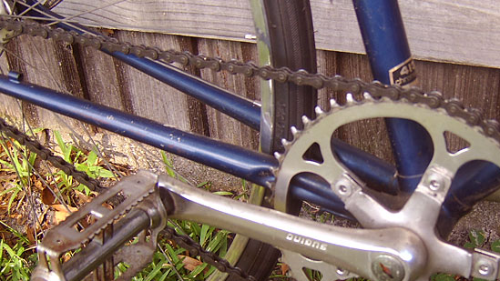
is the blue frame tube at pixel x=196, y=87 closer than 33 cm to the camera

No.

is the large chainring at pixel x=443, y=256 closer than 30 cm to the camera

No.

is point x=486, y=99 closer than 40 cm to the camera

No.

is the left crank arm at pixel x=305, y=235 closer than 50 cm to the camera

No.

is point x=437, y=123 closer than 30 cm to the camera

No.

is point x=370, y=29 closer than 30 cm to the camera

No.

